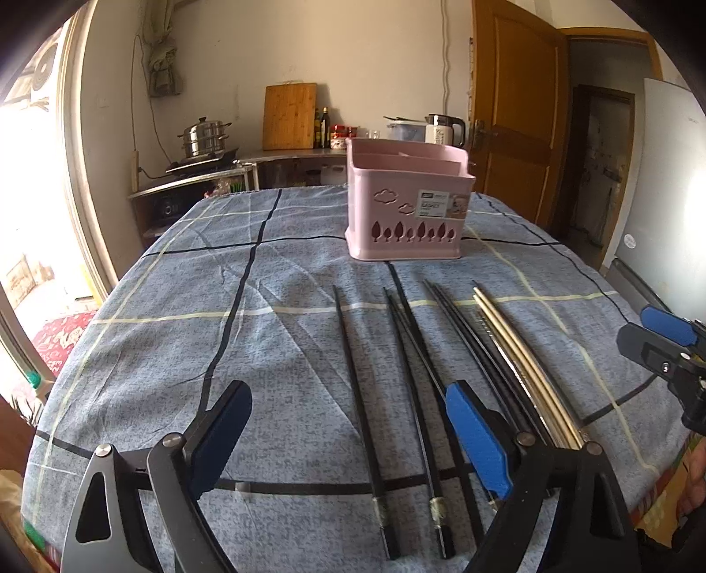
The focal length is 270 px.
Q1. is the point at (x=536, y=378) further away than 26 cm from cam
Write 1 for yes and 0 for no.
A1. 0

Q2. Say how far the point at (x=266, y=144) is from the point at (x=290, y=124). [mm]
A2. That's roughly 186 mm.

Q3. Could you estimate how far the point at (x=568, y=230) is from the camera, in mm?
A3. It's 2446 mm away.

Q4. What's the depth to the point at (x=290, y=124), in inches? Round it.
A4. Roughly 51 in from the viewpoint.

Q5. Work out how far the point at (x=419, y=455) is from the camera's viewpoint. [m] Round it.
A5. 0.14 m.

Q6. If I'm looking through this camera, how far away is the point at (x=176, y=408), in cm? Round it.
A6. It's 15 cm away.

